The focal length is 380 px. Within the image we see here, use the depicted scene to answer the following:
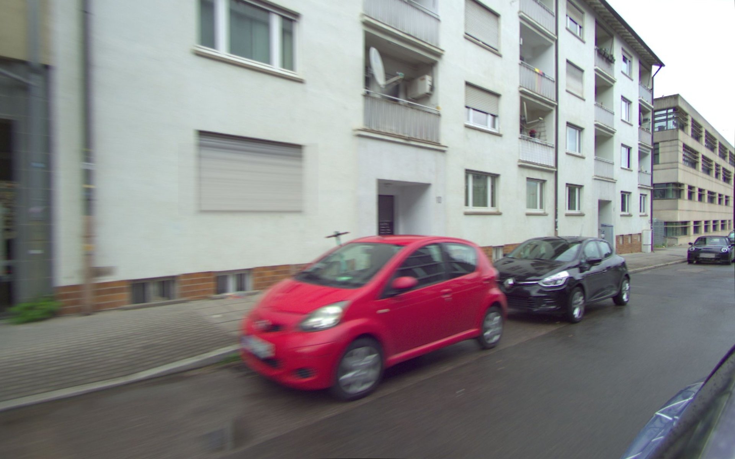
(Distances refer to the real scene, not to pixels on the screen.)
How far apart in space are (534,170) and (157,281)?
45.7 ft

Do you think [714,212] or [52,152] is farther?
[714,212]

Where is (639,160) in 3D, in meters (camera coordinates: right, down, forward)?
(17.80, -3.98, 24.40)

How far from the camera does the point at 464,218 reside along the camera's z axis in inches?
482

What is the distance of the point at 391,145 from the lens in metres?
10.0

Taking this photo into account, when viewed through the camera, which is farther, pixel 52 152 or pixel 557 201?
pixel 557 201

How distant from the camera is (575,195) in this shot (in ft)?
61.7

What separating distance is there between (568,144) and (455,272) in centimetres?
1593

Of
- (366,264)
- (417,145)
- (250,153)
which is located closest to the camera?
(366,264)

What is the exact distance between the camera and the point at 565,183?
17.1 meters

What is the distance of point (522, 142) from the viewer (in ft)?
47.7

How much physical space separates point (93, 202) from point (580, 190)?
1954cm

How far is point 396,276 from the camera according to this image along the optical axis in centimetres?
590

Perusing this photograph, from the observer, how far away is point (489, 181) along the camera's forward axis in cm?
1337

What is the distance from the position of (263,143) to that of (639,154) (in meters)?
25.9

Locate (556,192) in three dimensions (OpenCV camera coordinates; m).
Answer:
(8.38, -1.38, 16.48)

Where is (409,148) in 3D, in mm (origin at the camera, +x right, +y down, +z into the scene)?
(1276, -2026, 10459)

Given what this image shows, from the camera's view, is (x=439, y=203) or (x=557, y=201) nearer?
(x=439, y=203)

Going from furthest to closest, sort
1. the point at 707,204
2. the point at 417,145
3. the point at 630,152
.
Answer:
the point at 707,204, the point at 630,152, the point at 417,145

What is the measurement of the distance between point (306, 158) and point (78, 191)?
164 inches

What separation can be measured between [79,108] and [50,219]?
167 centimetres

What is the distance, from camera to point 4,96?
533 centimetres

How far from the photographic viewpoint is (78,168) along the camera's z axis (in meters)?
5.81
